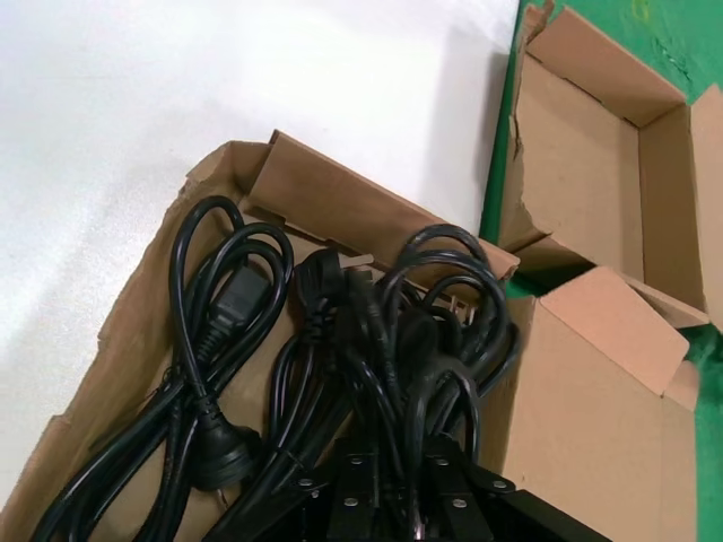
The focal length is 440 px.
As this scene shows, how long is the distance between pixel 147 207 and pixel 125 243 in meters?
0.03

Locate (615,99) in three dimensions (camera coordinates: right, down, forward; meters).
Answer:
(0.264, -0.183, 0.460)

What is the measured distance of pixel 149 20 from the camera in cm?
29.5

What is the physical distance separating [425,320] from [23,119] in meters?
0.25

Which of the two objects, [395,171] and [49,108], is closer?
[49,108]

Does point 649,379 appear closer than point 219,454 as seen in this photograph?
No

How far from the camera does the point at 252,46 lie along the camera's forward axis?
0.32m

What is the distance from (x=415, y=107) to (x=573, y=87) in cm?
20.0

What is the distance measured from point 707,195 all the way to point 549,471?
1.051 feet

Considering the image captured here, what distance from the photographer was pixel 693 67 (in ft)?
1.93

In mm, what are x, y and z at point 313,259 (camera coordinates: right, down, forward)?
(-30, -9, 267)

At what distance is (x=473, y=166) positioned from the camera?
1.232 ft

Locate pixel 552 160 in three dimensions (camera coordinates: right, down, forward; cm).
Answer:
(17.5, -10.5, 40.9)

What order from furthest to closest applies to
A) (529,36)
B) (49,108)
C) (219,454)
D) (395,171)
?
(529,36), (395,171), (49,108), (219,454)

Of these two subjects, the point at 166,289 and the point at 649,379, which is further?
the point at 649,379

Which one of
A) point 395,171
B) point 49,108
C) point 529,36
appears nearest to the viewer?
point 49,108

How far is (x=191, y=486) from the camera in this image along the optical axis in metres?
0.22

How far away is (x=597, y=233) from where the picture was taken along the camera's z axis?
0.41 m

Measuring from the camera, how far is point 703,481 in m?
0.37

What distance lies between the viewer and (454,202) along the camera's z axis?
356 millimetres

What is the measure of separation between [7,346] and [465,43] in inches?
16.74

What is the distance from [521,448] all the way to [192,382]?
195 millimetres

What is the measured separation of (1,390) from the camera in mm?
208
